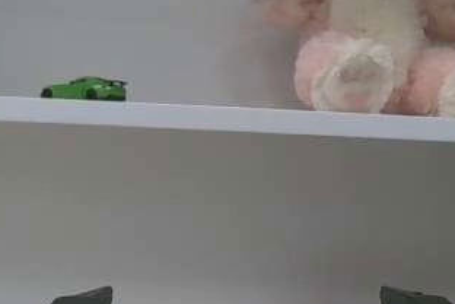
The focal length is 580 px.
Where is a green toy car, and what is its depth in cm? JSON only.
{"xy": [83, 88], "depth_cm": 50.7}
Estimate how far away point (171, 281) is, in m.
0.682
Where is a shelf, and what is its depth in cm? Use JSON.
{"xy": [185, 117], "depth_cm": 43.1}
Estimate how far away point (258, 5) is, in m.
0.565
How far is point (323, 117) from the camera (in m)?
0.435
